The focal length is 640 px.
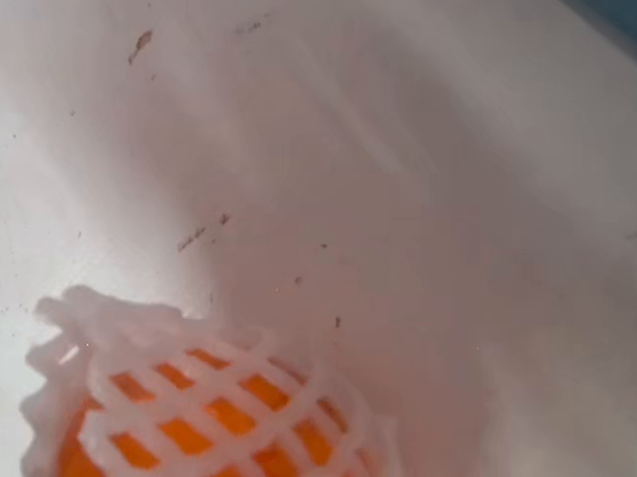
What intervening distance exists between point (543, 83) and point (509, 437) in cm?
6.8

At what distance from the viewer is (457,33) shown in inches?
6.07

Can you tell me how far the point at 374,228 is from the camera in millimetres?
158

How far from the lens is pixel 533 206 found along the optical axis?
5.81 inches

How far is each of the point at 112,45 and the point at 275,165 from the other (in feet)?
0.214

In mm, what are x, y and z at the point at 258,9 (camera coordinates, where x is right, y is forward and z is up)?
(-17, 171, 55)

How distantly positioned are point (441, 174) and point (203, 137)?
62mm

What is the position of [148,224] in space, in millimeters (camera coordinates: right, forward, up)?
(-49, 180, 4)

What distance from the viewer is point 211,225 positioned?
0.173 metres

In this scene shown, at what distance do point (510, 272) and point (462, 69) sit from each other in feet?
0.138

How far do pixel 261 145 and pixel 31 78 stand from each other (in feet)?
0.285

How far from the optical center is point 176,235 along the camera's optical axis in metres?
0.176

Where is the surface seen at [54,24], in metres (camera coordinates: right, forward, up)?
(-0.084, 0.195, 0.064)

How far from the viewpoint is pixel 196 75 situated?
0.579 ft

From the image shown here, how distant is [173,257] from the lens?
176mm

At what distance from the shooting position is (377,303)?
15.7 centimetres

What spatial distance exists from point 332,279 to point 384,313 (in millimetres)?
14

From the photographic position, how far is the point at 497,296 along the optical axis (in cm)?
14.9
